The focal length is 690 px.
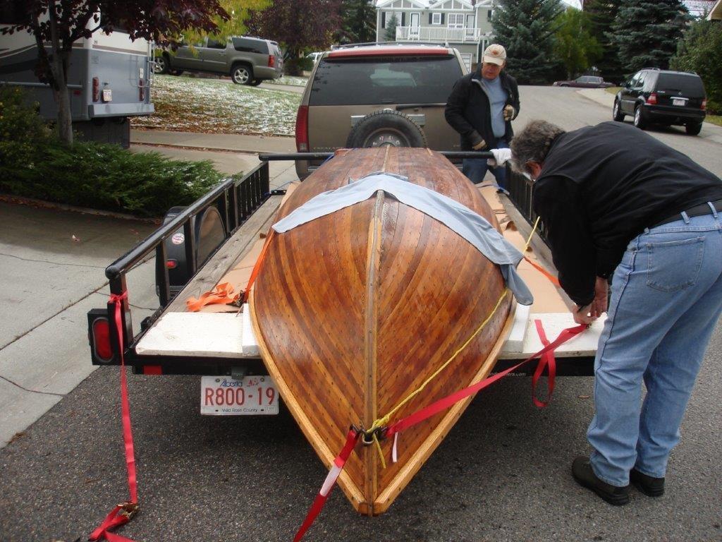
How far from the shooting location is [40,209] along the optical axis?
8234 millimetres

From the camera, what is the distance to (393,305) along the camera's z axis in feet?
9.62

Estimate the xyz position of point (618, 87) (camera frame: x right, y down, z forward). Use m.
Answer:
(16.10, -11.46, 43.41)

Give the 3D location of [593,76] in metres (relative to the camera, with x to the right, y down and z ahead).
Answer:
(17.74, -14.83, 52.91)

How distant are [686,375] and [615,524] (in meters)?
0.75

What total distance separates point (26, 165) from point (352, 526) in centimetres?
693

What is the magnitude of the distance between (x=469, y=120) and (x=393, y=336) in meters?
4.54

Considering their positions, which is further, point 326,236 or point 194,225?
point 194,225

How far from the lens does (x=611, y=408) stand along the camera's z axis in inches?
122

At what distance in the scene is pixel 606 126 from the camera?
3.29 metres

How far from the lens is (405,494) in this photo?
10.9ft

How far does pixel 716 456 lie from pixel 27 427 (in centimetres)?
375

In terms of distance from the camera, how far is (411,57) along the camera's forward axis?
7.31 metres

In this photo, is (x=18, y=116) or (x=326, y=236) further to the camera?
(x=18, y=116)

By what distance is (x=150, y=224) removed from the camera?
804 centimetres

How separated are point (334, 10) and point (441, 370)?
4114 centimetres

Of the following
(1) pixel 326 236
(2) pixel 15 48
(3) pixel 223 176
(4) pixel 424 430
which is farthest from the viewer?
(2) pixel 15 48

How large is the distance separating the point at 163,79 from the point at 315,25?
55.8 ft

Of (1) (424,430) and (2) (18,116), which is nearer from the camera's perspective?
(1) (424,430)

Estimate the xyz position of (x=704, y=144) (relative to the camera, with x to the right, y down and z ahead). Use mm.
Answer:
(9372, -3451, 18891)

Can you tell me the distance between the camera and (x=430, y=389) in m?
2.88

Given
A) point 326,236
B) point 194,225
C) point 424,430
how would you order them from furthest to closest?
point 194,225 → point 326,236 → point 424,430

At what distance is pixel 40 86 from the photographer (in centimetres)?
1010
